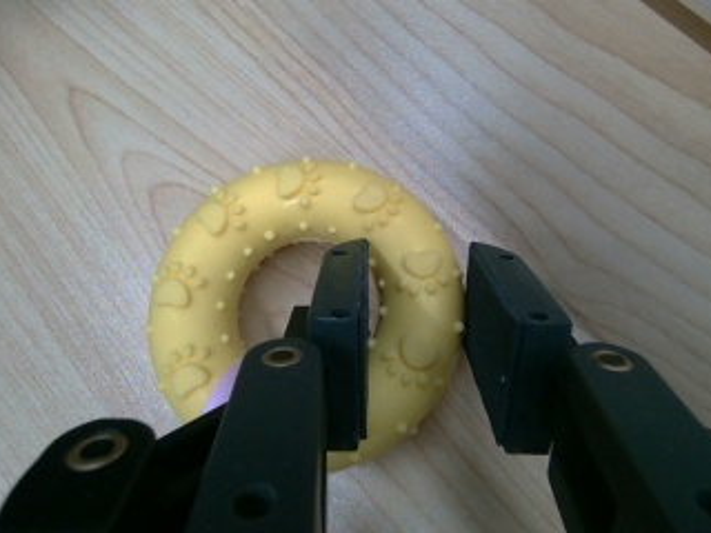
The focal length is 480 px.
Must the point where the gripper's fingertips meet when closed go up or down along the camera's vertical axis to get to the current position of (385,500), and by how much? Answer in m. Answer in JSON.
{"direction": "down", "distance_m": 0.046}

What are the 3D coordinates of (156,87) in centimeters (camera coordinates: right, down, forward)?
(-5.9, -5.3, 14.5)

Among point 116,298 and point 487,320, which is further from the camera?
point 116,298

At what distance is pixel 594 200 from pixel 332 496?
3.68 inches

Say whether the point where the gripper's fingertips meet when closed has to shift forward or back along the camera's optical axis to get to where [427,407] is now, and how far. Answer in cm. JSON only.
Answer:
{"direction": "back", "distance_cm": 1.9}

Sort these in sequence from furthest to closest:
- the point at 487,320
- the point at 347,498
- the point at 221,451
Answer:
1. the point at 347,498
2. the point at 487,320
3. the point at 221,451

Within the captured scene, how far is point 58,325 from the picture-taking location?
0.131 metres

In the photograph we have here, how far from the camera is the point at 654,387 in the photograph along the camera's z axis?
0.062m

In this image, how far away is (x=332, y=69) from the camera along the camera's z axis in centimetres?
13.7

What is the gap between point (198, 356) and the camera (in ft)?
0.317

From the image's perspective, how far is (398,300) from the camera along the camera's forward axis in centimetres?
9.5

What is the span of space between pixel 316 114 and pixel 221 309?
0.064 metres

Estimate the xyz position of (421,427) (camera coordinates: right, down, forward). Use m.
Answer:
(0.014, 0.035, 0.103)

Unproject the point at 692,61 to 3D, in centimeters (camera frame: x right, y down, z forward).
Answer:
(8.8, -5.4, 12.1)

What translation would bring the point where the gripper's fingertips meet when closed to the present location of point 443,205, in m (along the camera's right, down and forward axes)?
(0.008, -0.022, 0.010)

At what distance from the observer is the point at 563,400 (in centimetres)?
7.0

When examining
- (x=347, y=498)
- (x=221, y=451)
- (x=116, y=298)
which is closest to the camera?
(x=221, y=451)

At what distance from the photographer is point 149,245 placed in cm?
13.2

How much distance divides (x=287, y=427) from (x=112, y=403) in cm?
8.5

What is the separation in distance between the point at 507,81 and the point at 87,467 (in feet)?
0.408

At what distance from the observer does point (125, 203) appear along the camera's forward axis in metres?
0.137

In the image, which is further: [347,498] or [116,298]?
[116,298]

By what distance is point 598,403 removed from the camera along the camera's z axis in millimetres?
60

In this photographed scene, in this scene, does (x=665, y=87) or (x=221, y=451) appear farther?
(x=665, y=87)

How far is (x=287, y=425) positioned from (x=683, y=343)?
9.5cm

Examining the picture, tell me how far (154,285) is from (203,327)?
0.014 metres

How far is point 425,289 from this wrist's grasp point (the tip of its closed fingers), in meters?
0.018
